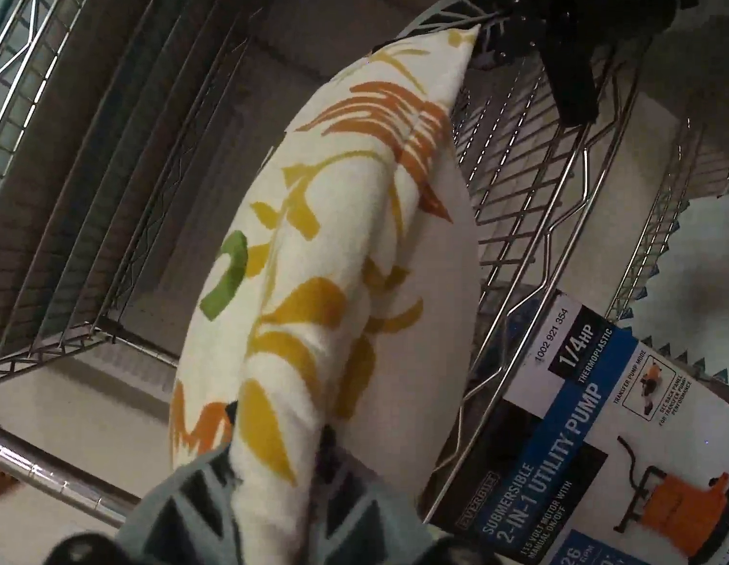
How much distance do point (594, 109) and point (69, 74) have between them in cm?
37.3

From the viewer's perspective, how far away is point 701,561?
0.388 metres

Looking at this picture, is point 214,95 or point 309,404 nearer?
point 309,404

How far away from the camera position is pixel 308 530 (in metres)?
0.085

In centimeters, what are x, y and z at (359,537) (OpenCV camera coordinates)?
(0.0, 4.7, 8.3)

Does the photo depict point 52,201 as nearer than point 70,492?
No

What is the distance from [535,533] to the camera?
0.356 metres

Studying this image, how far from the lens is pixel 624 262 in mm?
886

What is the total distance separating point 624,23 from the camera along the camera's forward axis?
26.5 cm

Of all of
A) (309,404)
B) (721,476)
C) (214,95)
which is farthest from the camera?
(214,95)

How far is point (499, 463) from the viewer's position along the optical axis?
0.347m

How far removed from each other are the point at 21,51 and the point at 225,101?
58.6 cm

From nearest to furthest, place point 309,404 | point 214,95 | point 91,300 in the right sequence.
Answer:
1. point 309,404
2. point 91,300
3. point 214,95

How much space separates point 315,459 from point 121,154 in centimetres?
50.1

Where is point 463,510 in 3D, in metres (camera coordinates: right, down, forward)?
(0.079, 0.169, 0.345)

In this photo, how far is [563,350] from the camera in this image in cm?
35.1

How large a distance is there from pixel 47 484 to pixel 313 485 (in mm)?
266

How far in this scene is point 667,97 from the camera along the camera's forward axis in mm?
911

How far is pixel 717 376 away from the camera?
19.39 inches

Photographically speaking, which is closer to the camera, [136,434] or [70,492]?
[70,492]

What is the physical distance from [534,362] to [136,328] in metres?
0.714

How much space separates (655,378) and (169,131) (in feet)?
1.976

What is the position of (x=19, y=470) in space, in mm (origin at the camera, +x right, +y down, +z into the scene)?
(-222, 120, 251)
